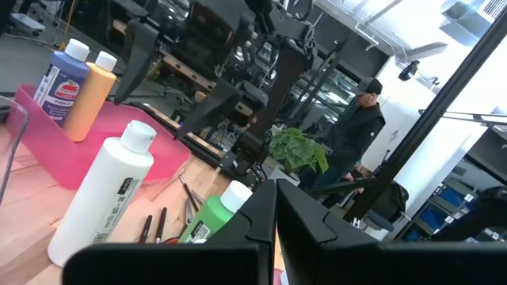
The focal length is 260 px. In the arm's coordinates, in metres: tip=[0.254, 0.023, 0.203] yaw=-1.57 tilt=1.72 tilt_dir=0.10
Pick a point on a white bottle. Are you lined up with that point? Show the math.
White bottle: pixel (104, 192)
Going straight down, the gripper lands: below the image
Offset right in the image ≈ -0.102 m
Offset up in the image ≈ 0.120 m
Image right, in the arm's axes = (cos(yaw), sin(yaw)) = (cos(-1.57), sin(-1.57)) = (0.001, -1.000)
Image up, in the arm's axes = (-sin(yaw), cos(yaw)) = (1.000, 0.001)
Move = offset right × image right + offset up × image up = -0.102 × (0.001, -1.000) + 0.120 × (1.000, 0.001) = (0.120, 0.102) m
Goal = tip + move = (0.254, 0.023) + (0.120, 0.102) = (0.374, 0.125) m
Length of the move = √(0.120² + 0.102²) = 0.157 m
Lined up (within 0.02 m)? 0.157 ≥ 0.02, so no
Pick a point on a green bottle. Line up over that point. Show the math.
Green bottle: pixel (211, 217)
Going straight down, the gripper lands: below the image
Offset right in the image ≈ -0.004 m
Offset up in the image ≈ 0.128 m
Image right, in the arm's axes = (cos(yaw), sin(yaw)) = (cos(-1.57), sin(-1.57)) = (0.001, -1.000)
Image up, in the arm's axes = (-sin(yaw), cos(yaw)) = (1.000, 0.001)
Move = offset right × image right + offset up × image up = -0.004 × (0.001, -1.000) + 0.128 × (1.000, 0.001) = (0.128, 0.004) m
Goal = tip + move = (0.254, 0.023) + (0.128, 0.004) = (0.382, 0.027) m
Length of the move = √(0.128² + 0.004²) = 0.128 m
Lined up to begin with (within 0.02 m)? 0.128 ≥ 0.02, so no
